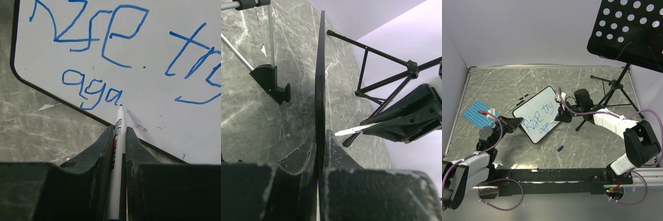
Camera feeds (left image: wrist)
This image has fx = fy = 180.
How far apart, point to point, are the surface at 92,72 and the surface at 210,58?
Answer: 119 mm
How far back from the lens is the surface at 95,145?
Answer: 106 mm
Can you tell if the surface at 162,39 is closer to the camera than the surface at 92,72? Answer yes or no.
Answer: yes
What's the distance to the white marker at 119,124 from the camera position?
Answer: 156 mm
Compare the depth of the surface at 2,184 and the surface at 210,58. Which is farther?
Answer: the surface at 210,58
